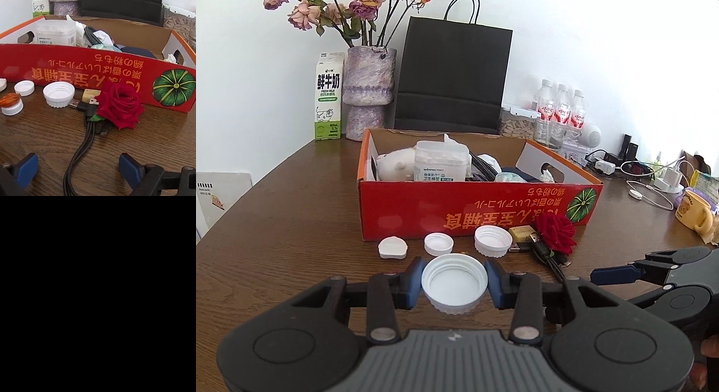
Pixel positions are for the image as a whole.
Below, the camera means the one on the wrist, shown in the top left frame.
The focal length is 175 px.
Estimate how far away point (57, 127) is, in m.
0.202
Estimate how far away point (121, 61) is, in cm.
19.9
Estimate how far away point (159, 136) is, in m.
0.191
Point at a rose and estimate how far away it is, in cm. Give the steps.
Location: (120, 106)
Edge pixels: (109, 121), (130, 85)
Span in the image = sqrt((130 - 109)^2 + (121 - 85)^2) = 42 px
Physical span ≈ 4.8 cm
Distance from the camera = focal length * physical span / span in the image = 175 * 4.8 / 42 = 20.0 cm
